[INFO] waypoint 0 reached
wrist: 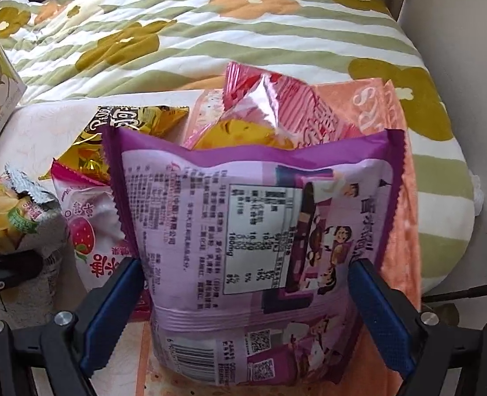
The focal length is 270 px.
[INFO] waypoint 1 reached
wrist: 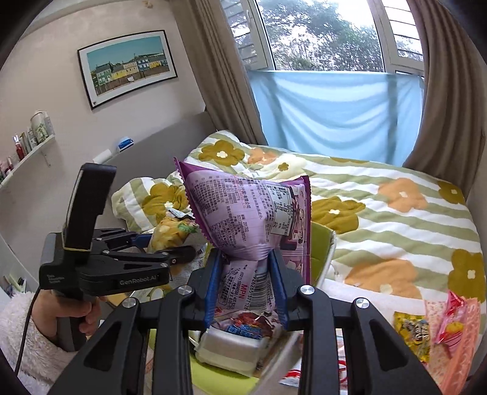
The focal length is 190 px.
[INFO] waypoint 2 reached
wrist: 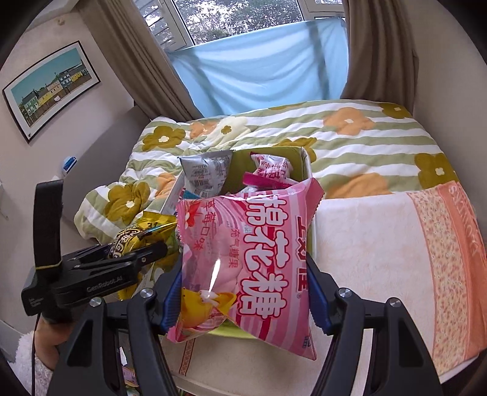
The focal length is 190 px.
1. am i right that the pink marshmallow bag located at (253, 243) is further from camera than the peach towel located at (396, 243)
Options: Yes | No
No
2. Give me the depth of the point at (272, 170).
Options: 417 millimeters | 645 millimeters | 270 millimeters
270 millimeters
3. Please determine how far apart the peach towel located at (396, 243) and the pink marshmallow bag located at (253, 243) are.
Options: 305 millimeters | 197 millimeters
305 millimeters
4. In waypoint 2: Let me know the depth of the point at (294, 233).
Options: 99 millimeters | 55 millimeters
99 millimeters
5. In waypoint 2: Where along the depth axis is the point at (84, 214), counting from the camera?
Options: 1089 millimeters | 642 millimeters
642 millimeters
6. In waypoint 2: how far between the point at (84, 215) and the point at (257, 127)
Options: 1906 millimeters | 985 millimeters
985 millimeters
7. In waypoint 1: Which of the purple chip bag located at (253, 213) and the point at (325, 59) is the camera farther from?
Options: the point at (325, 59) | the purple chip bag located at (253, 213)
the point at (325, 59)
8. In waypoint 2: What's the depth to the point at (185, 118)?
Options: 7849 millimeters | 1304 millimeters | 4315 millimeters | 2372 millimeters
1304 millimeters
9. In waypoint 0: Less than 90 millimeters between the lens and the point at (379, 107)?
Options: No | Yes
No
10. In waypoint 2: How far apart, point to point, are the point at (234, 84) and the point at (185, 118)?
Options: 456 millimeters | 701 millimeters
456 millimeters
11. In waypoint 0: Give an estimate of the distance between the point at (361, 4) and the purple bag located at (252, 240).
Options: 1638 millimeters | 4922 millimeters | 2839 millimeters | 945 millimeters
945 millimeters
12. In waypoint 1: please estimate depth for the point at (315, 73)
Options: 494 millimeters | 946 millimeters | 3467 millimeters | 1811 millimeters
946 millimeters
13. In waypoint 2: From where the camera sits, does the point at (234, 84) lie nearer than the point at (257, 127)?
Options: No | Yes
No
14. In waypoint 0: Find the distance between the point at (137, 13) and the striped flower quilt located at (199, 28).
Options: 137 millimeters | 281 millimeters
281 millimeters
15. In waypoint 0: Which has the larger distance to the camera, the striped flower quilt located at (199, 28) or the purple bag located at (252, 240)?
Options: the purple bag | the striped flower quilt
the striped flower quilt
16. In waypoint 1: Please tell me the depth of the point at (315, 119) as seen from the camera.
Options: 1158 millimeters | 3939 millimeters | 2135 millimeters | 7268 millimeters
1158 millimeters
